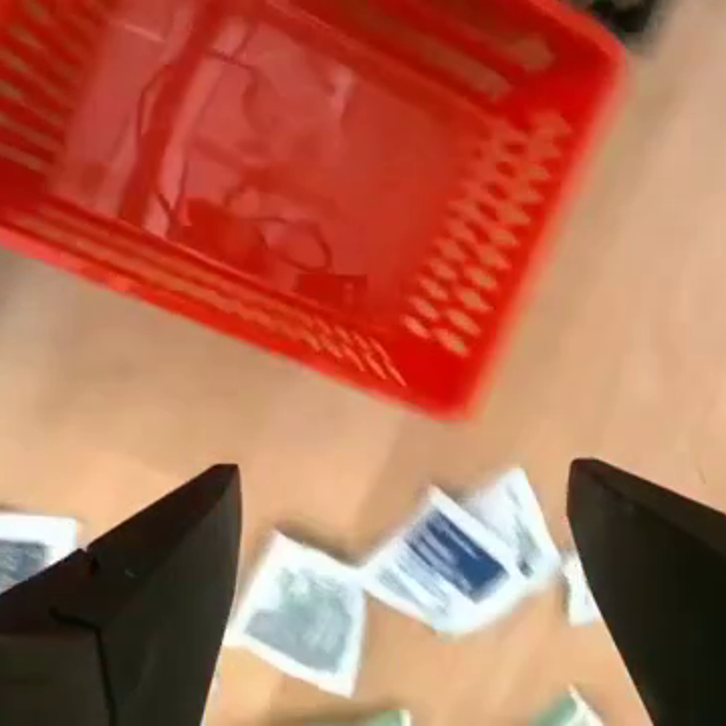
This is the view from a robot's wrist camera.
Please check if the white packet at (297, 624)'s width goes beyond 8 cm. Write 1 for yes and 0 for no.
0
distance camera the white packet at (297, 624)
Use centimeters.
Approximately 24.4 cm
